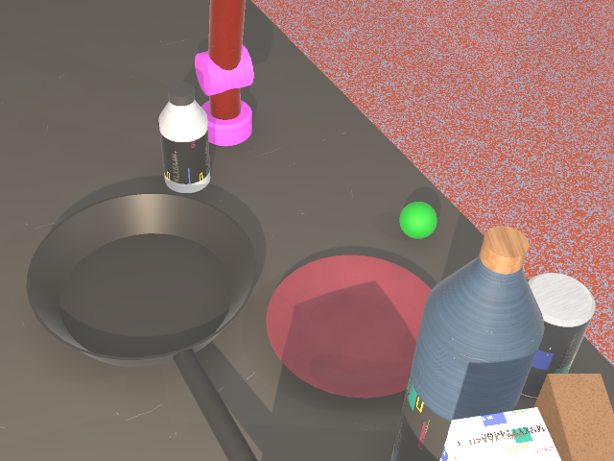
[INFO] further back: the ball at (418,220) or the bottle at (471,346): ball
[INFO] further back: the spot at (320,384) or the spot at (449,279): spot at (320,384)
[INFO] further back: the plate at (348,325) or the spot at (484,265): plate at (348,325)
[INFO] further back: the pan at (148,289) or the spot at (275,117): spot at (275,117)
